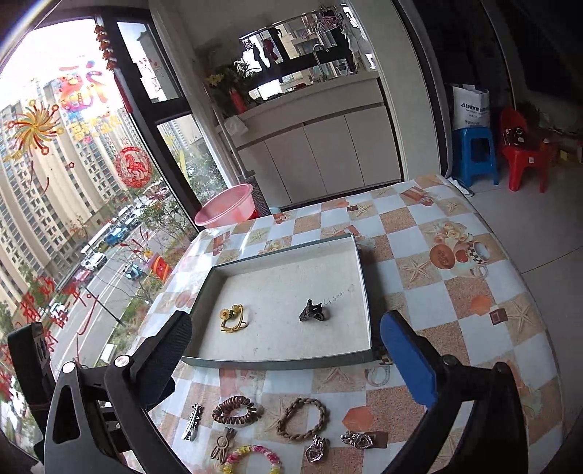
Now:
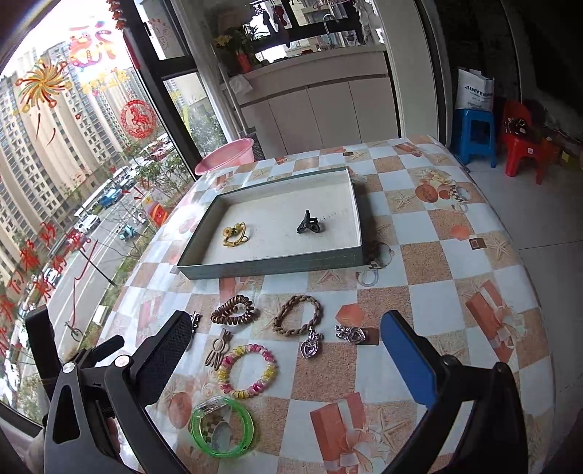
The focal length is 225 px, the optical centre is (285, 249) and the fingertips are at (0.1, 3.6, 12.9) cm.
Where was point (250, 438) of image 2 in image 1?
out of view
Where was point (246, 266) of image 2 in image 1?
[246, 364]
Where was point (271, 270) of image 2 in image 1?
[273, 367]
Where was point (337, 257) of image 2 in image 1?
[345, 357]
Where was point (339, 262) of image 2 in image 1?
[347, 361]
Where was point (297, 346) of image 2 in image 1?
[302, 450]
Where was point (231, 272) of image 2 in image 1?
[230, 365]
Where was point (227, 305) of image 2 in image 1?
[228, 403]
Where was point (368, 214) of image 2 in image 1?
[378, 293]
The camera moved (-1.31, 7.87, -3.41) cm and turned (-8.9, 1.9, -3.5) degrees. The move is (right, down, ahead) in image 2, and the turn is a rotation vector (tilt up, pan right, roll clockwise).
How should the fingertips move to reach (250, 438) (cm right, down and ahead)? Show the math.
Match in image 1: out of view, so can't triangulate
Depth by eye ≈ 16.6 cm
Right of the camera ≈ -3.6 cm
Down from the camera ≈ 19.4 cm
From the fingertips = (right, down, depth) - fingertips = (-3.6, 19.4, 16.6) - (0.1, 3.6, 12.9) = (-3.7, 15.8, 3.7) cm
Between the fingers? no
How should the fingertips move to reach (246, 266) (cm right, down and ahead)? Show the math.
Match in image 1: (246, 364)
Lens distortion: too large to triangulate
Depth by eye ≈ 30.9 cm
Right of the camera = (x - centre x) · depth / focal length = (246 - 285) · 30.9 / 225 = -5.4 cm
Down from the camera = (y - centre y) · depth / focal length = (266 - 249) · 30.9 / 225 = 2.3 cm
From the fingertips = (right, down, depth) - fingertips = (-5.4, 2.3, 30.9) - (0.1, 3.6, 12.9) = (-5.5, -1.3, 18.0) cm
Between the fingers? no
